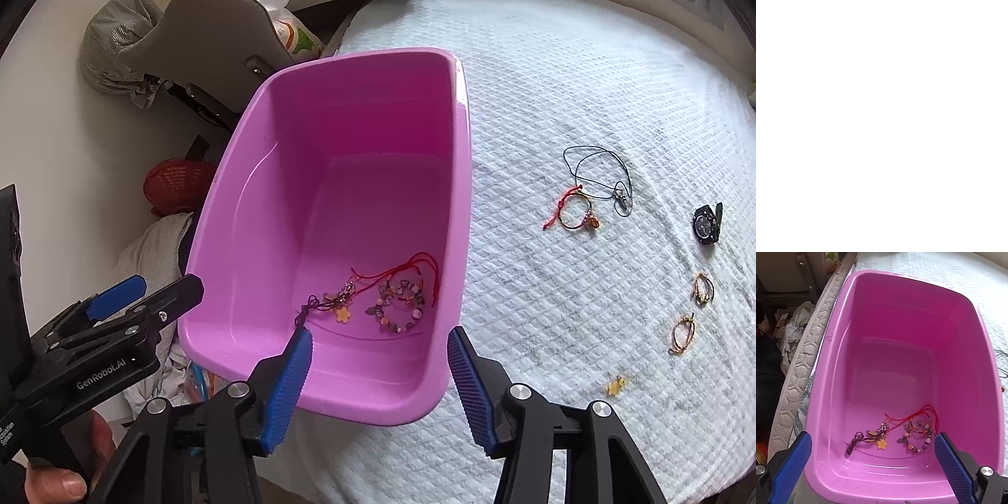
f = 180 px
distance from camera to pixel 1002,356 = 19.4 in
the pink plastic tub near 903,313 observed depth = 14.3 in
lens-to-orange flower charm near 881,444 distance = 13.5 in
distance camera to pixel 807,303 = 25.7 in
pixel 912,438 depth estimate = 14.0 in
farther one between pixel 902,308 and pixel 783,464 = Pixel 902,308
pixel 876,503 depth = 5.7 in
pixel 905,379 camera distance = 16.0 in
